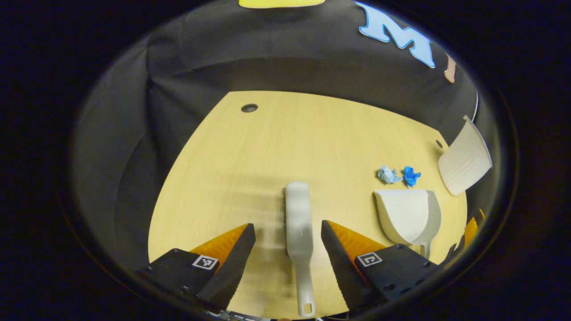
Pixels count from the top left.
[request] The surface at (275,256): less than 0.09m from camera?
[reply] no
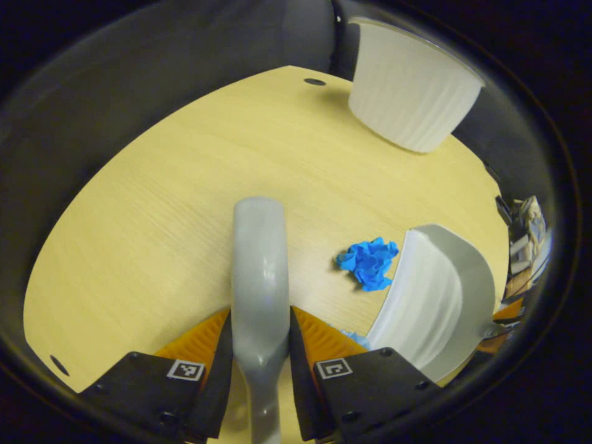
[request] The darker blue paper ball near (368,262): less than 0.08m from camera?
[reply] no
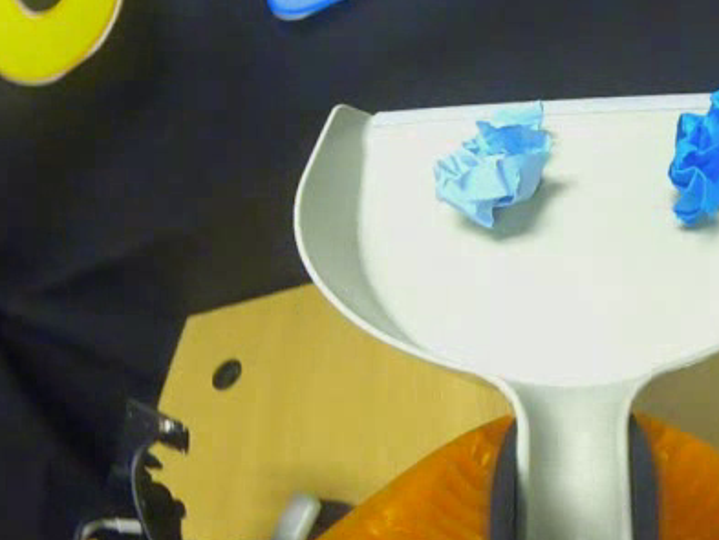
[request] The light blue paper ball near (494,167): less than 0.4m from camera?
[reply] yes
